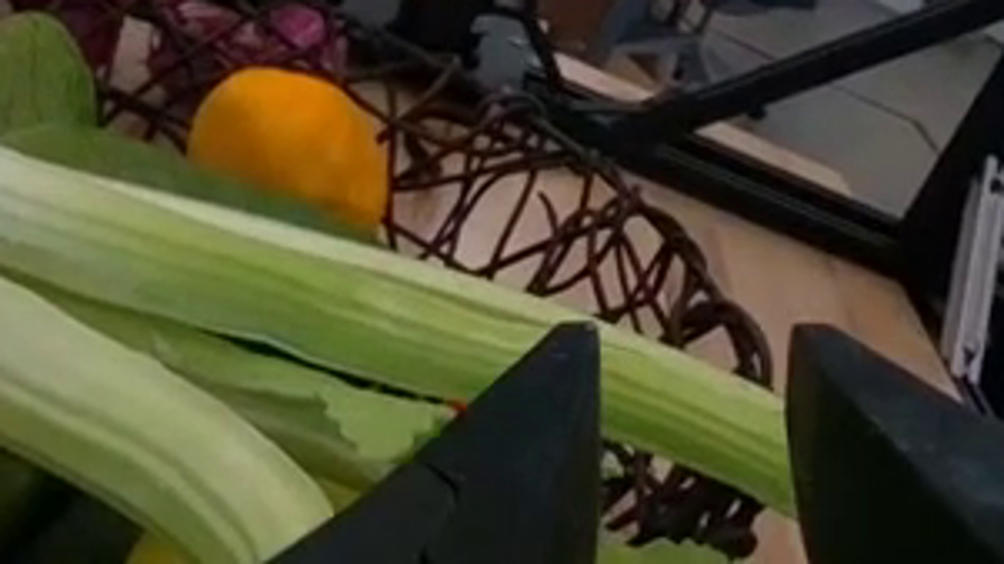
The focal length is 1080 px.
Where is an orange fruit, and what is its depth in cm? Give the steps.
Pixel: (285, 135)
Endpoints: (204, 100), (388, 170)
Apparent size = √((388 − 204)² + (170 − 100)²) = 197 px
Physical size ≈ 6.1 cm
Depth = focal length × physical size ÷ apparent size = 1080 × 6.1 ÷ 197 = 33.4 cm
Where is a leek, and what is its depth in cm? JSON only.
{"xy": [375, 315], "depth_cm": 18.4}
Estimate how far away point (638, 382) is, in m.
0.192
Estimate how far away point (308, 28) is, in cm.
52.1
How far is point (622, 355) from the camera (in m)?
0.194
